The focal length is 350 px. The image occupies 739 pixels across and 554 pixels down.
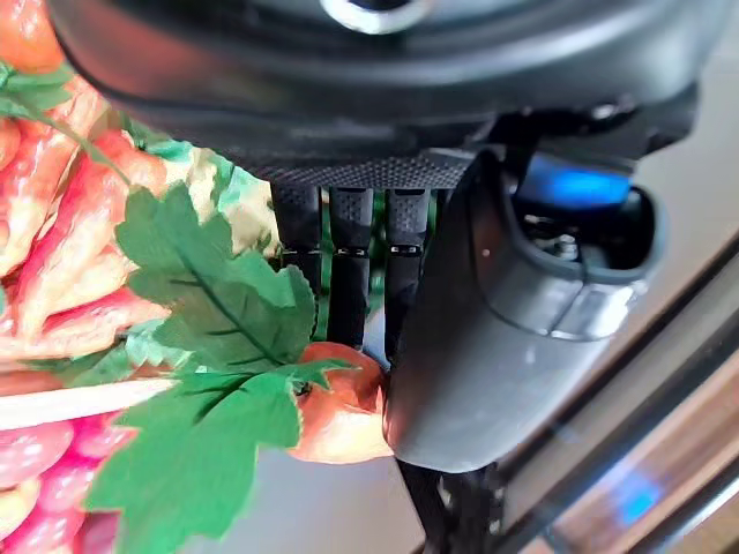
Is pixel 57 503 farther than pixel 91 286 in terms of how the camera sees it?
Yes

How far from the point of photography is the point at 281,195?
11.7cm

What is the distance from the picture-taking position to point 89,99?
0.190 m

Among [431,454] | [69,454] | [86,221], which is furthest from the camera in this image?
[69,454]

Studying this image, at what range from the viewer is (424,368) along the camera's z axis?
0.071 metres

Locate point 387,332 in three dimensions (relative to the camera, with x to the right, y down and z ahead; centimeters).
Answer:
(0.1, 1.6, 13.5)

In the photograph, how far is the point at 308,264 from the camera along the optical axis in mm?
127

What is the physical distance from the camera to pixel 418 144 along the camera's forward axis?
54mm

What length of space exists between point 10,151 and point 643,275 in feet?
0.875

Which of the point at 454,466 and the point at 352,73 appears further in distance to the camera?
the point at 454,466

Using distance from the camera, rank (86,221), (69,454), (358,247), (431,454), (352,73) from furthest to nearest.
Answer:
(69,454)
(86,221)
(358,247)
(431,454)
(352,73)

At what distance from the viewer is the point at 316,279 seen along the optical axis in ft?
0.424

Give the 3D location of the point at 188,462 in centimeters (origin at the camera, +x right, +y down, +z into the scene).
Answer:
(-5.9, 5.1, 10.5)

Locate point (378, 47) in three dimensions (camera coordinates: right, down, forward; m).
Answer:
(-0.001, -0.028, 0.039)

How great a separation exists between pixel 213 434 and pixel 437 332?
0.082 metres

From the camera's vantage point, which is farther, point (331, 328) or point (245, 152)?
point (331, 328)

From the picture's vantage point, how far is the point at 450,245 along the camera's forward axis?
5.7 centimetres

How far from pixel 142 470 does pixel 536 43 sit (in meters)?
0.139

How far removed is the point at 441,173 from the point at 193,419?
3.92 inches

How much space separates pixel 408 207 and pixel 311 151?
2.97 inches

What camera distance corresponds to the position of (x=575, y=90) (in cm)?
4.2

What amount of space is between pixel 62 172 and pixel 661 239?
11.01 inches

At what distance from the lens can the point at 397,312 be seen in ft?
0.447
